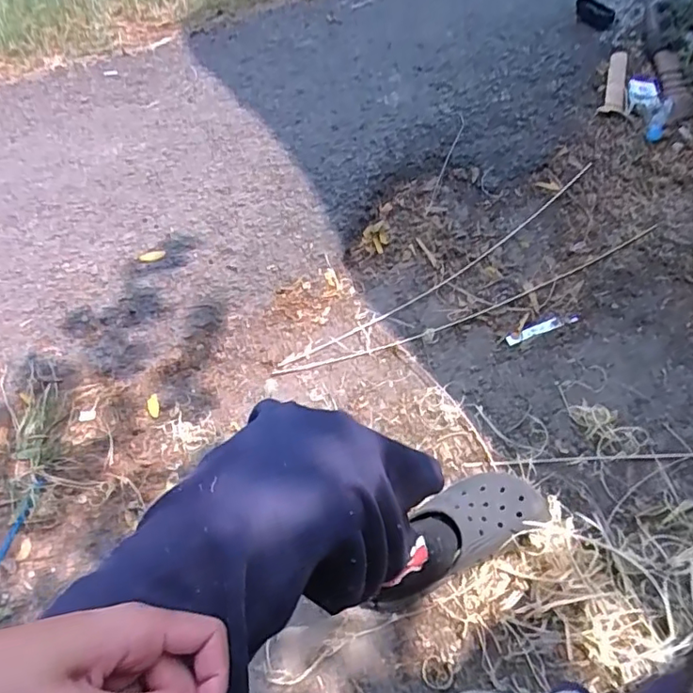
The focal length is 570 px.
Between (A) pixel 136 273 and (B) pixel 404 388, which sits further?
(A) pixel 136 273

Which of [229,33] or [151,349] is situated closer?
[151,349]

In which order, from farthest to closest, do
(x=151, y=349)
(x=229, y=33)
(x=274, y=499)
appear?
(x=229, y=33) → (x=151, y=349) → (x=274, y=499)

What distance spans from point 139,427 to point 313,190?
0.653 meters

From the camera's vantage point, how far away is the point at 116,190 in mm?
1369

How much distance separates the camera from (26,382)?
1045mm

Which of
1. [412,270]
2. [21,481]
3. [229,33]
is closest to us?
[21,481]

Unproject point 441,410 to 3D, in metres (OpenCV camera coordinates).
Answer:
(0.167, 0.113, 1.008)

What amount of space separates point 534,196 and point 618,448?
650mm

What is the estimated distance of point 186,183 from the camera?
1345 mm

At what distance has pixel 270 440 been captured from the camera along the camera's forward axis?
1.193 ft

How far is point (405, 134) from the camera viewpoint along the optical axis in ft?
4.633

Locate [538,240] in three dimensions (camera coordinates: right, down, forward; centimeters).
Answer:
(42.9, -23.8, 128.4)

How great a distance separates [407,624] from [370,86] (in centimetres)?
134.3

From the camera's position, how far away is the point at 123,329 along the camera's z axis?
3.639 feet

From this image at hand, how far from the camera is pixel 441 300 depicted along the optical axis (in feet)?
3.899

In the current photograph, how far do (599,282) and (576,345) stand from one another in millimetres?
176

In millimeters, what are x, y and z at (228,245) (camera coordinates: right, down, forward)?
(-256, -219, 1226)

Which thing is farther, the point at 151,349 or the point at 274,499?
the point at 151,349

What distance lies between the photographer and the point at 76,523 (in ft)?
3.005

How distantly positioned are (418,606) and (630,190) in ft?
3.473

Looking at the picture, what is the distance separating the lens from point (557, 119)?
145.0cm

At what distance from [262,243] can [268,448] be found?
0.926m
